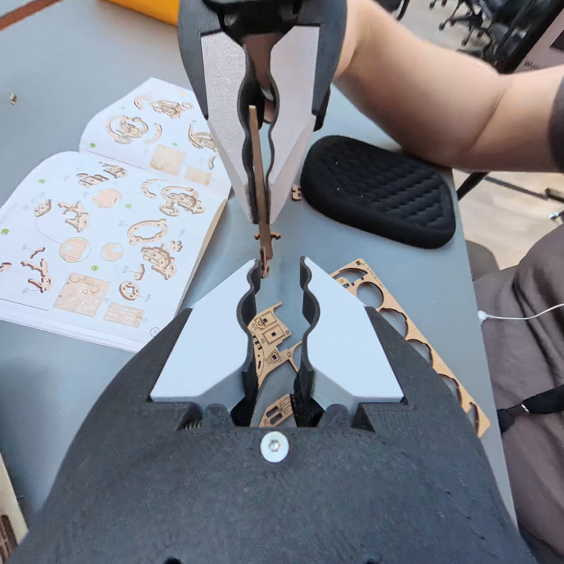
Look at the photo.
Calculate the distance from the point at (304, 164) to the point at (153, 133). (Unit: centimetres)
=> 15.6 cm
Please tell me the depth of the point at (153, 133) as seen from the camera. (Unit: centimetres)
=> 23.5 cm
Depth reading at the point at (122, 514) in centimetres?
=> 4.2 cm
